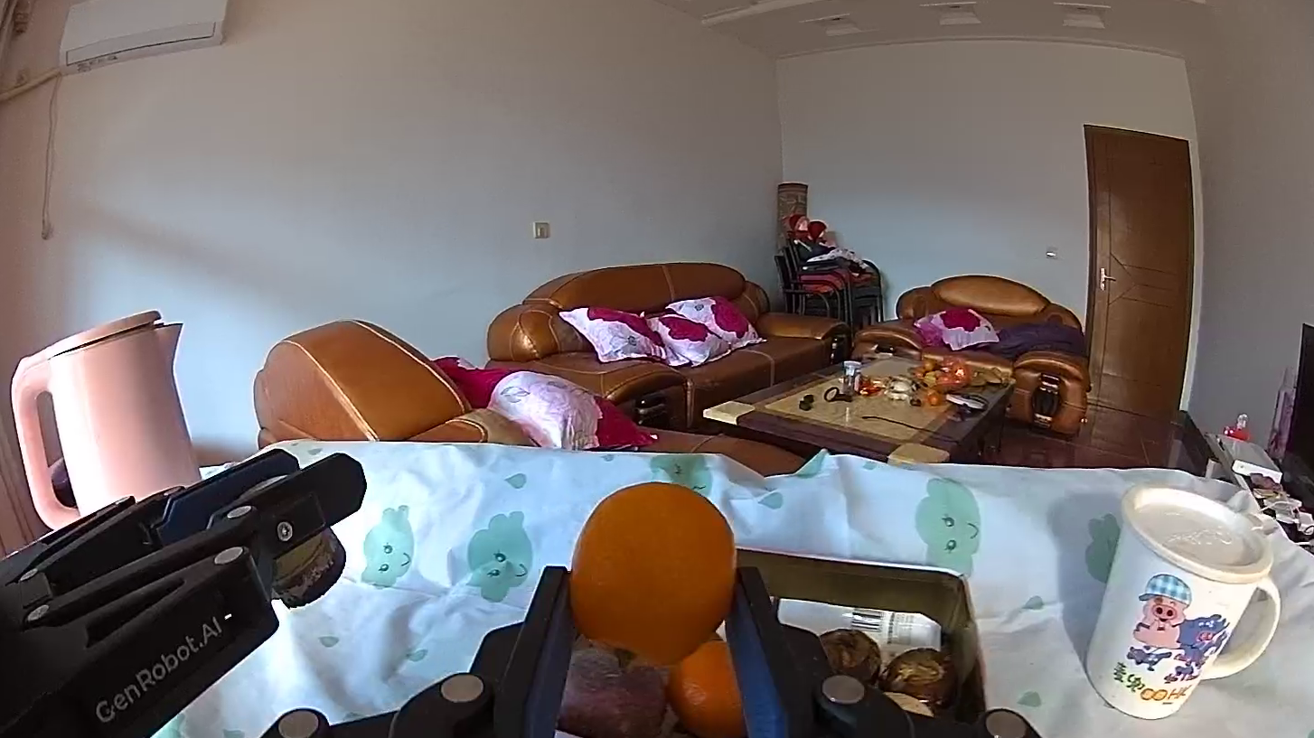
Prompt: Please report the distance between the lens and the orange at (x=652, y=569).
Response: The distance between the lens and the orange at (x=652, y=569) is 10.7 centimetres.

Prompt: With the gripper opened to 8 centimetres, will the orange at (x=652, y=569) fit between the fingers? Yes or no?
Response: yes

